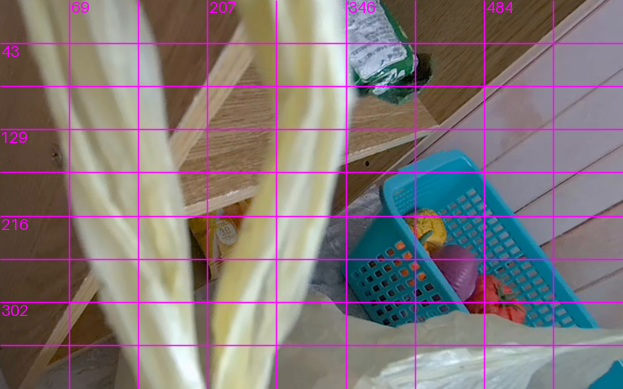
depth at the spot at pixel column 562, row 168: 62 cm
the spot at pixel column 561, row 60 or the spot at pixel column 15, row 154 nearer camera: The spot at pixel column 15, row 154
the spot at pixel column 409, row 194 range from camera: 53 cm
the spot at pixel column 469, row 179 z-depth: 62 cm
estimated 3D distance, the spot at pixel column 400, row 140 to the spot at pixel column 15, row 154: 25 cm
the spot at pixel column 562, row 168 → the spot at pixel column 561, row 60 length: 12 cm
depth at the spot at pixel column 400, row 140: 34 cm
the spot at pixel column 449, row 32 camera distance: 38 cm
